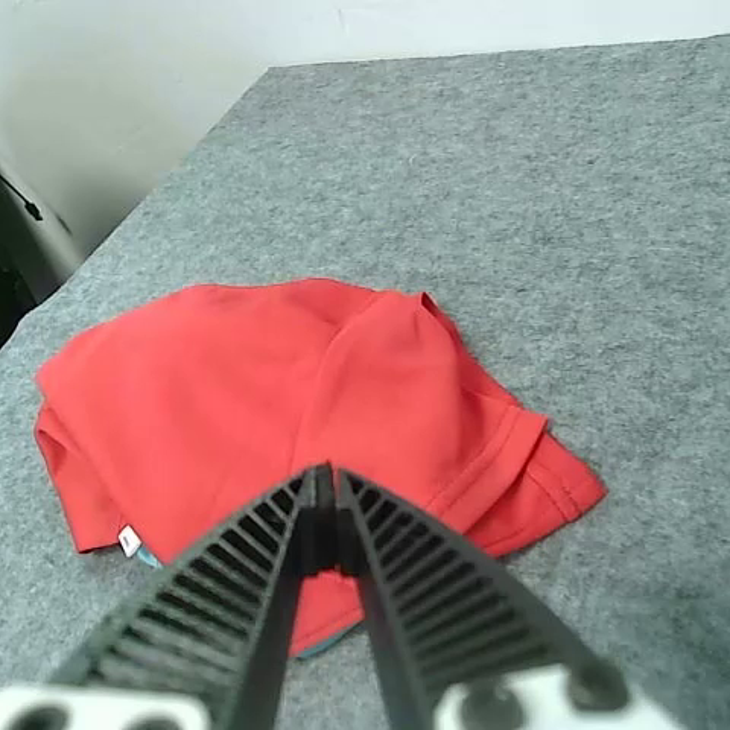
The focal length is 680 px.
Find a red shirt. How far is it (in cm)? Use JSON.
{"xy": [242, 396], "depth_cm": 28.0}
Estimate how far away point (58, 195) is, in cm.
92.5
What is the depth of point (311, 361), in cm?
27.6
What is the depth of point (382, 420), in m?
0.261
